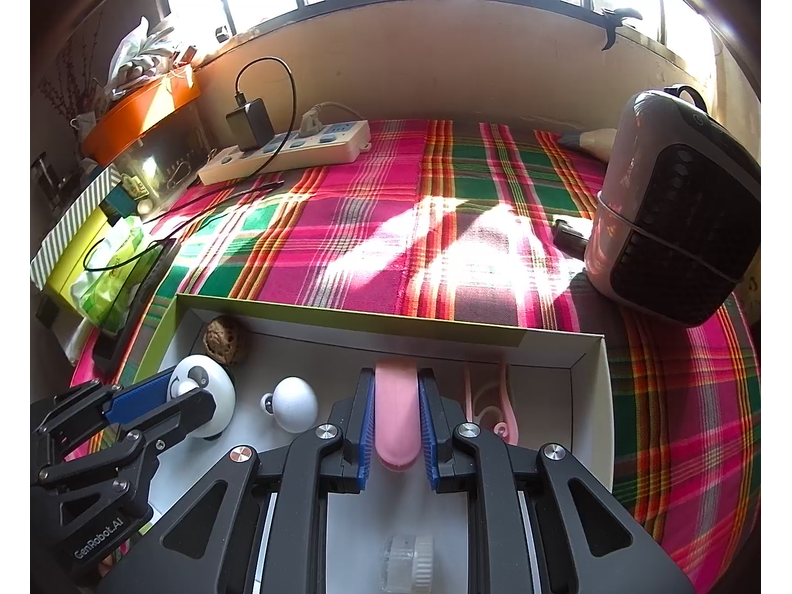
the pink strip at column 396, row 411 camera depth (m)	0.102
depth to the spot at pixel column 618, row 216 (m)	0.101
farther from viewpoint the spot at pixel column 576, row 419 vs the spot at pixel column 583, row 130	spot at pixel column 583, row 130
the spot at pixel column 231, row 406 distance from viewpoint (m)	0.125
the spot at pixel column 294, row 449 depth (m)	0.069
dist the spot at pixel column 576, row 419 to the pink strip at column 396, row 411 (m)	0.086
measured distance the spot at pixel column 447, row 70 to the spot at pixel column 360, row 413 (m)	0.419
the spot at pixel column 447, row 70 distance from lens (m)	0.282
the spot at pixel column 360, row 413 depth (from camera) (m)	0.088
